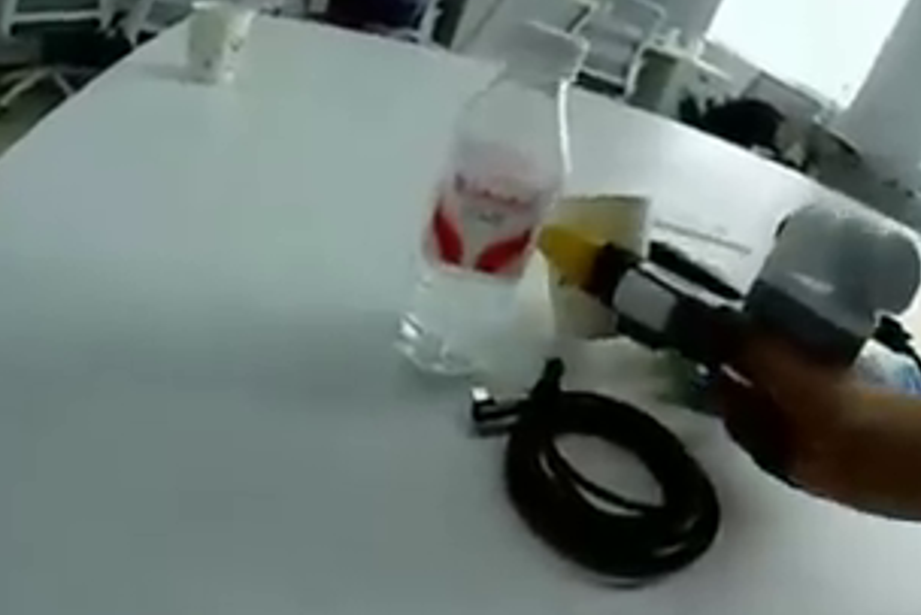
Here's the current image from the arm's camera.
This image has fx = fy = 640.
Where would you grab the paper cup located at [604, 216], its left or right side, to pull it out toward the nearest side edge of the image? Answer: right
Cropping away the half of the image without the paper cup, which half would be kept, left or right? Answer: right
